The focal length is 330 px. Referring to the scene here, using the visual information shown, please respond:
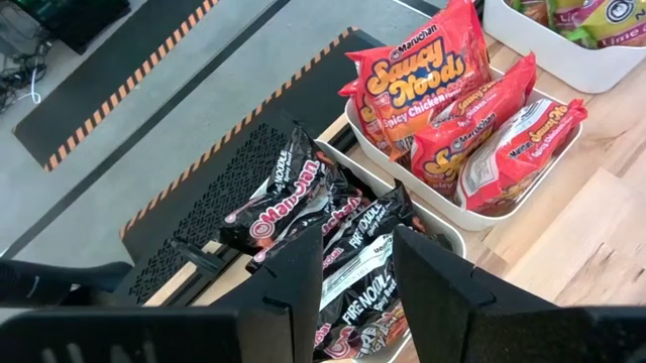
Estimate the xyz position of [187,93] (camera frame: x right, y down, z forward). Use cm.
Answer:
(-73.3, -48.3, 171.6)

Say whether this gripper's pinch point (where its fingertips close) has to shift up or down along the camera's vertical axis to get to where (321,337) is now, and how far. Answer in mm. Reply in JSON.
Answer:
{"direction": "down", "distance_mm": 88}

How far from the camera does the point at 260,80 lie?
1.63m

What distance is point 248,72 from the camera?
5.483 feet

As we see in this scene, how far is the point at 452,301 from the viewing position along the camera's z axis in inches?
2.56

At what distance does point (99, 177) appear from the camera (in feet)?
5.34

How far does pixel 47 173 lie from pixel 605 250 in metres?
2.25

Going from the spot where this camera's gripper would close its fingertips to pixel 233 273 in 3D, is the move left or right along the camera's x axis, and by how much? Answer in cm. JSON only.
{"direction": "left", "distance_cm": 12.1}

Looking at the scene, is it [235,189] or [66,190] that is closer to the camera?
[235,189]

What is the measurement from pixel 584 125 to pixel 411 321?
40.8 centimetres

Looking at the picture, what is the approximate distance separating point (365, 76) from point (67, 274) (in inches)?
53.04

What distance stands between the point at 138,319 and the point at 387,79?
298 mm

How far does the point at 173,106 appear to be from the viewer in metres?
1.70

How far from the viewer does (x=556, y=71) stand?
1.282 feet

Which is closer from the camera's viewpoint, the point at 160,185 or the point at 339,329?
the point at 339,329

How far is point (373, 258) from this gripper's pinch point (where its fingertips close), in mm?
121

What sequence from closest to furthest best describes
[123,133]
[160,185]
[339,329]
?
[339,329]
[160,185]
[123,133]

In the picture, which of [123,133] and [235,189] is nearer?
[235,189]

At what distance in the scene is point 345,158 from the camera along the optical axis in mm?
331

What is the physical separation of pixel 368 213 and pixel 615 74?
0.32 m

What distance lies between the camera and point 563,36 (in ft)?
1.16

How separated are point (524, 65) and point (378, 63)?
13.0 cm

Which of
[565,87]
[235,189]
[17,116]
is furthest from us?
[17,116]

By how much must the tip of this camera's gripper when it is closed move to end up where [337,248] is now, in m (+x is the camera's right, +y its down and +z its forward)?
(0.000, 0.037, 0.179)

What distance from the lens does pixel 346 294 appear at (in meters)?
0.22

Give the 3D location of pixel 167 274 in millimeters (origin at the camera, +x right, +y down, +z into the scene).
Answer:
(-350, 198, 714)

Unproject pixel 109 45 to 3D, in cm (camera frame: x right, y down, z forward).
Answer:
(-136.0, -87.2, 202.9)
